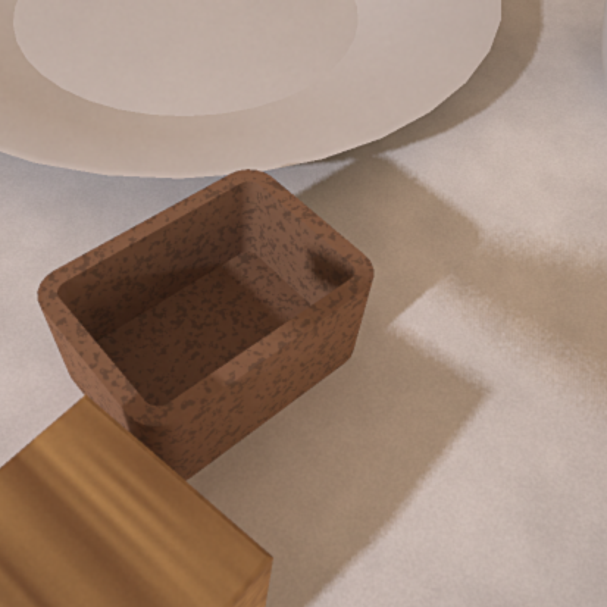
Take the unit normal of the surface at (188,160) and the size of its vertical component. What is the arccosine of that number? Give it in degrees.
22
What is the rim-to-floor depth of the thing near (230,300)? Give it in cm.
2.8
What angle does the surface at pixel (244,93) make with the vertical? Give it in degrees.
90
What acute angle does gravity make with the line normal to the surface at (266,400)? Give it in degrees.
90
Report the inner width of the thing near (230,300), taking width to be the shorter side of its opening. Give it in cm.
4.3
